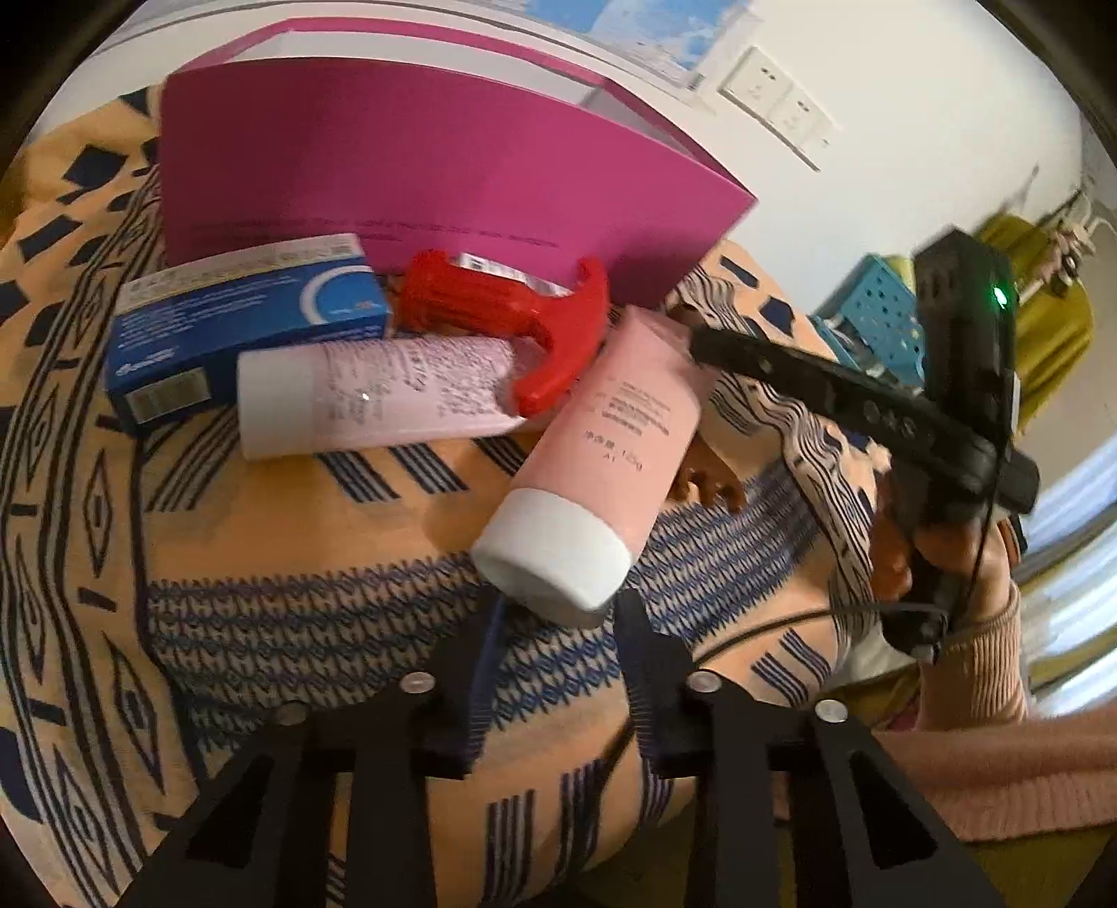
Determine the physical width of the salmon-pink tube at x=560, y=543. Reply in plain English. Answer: The true width of the salmon-pink tube at x=560, y=543 is 4.5 cm.
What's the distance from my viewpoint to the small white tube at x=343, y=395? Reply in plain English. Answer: The small white tube at x=343, y=395 is at a depth of 10.8 cm.
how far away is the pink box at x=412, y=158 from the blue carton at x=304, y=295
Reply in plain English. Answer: From the blue carton at x=304, y=295 to the pink box at x=412, y=158 it is 6.9 cm.
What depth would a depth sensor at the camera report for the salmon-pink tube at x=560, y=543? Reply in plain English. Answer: The salmon-pink tube at x=560, y=543 lies at roughly 11.4 cm from the camera.
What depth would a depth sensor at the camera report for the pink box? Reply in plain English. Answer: The z-distance from the camera to the pink box is 12.3 cm.
